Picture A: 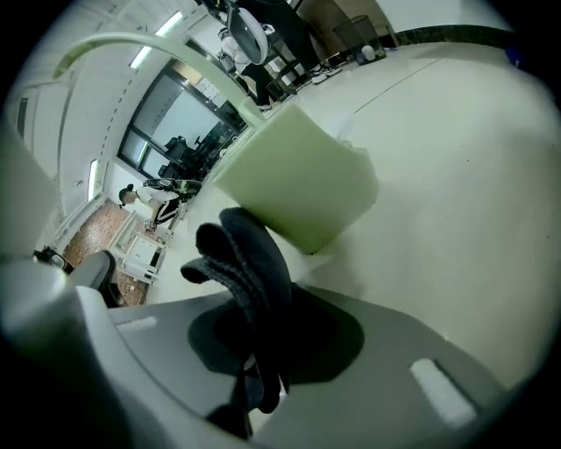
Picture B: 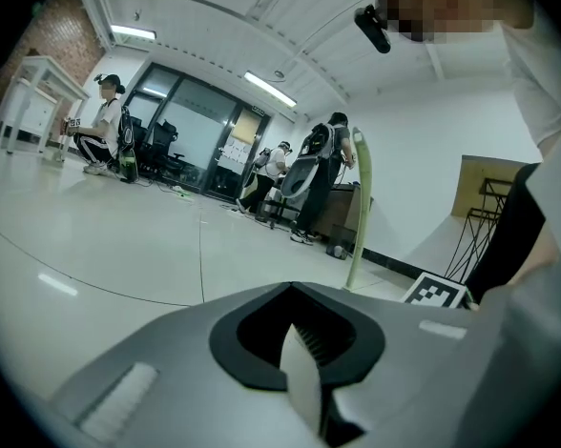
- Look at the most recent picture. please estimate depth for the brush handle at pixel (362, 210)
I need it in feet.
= 0.8
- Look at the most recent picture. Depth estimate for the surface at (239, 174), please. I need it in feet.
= 11.2
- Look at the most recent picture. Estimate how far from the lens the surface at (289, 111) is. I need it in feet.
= 10.3
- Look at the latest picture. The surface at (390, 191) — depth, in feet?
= 4.7
